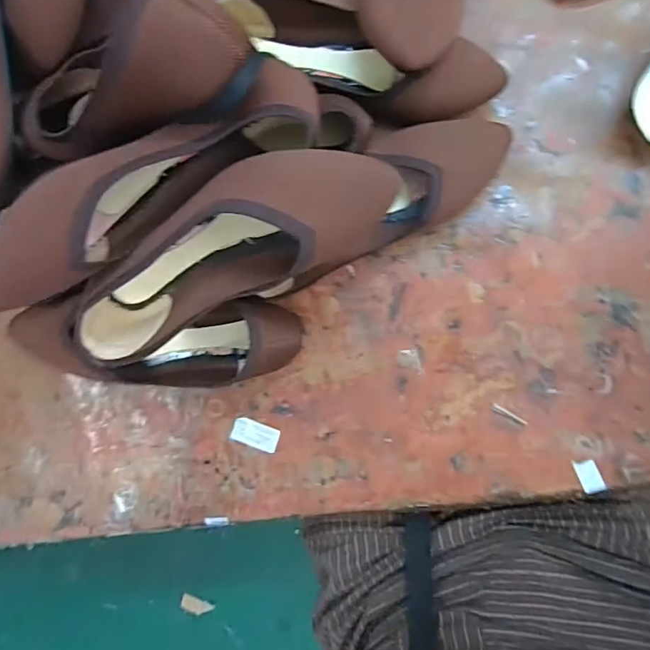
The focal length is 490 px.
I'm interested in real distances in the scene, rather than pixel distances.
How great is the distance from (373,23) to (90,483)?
0.46 metres

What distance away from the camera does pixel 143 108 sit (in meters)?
0.27

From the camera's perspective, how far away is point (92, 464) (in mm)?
468

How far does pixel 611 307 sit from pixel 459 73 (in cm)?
21.6

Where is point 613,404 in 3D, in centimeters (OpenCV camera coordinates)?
(22.3, 5.8, 38.2)

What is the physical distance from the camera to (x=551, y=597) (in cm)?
40.1

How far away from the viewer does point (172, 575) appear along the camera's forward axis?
1238mm

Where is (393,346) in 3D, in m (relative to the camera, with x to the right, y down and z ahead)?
(0.058, 0.015, 0.411)

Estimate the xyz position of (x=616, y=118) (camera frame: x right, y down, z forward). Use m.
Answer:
(0.233, -0.167, 0.370)

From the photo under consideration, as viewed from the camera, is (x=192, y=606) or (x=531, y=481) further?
(x=192, y=606)

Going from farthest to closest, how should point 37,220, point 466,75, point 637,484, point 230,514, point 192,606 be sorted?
point 192,606 → point 230,514 → point 637,484 → point 466,75 → point 37,220

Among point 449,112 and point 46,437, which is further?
point 46,437

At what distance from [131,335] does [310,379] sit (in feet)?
0.49

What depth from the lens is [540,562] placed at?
417mm

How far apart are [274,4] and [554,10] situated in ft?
0.76

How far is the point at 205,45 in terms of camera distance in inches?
9.48

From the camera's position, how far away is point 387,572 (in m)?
0.47

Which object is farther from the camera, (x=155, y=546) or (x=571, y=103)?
(x=155, y=546)

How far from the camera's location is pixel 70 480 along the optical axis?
470mm

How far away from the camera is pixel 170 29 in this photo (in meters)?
0.23

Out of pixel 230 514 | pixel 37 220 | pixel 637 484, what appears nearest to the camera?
pixel 37 220

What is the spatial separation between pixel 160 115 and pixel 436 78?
204 millimetres

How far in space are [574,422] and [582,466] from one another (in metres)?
0.03
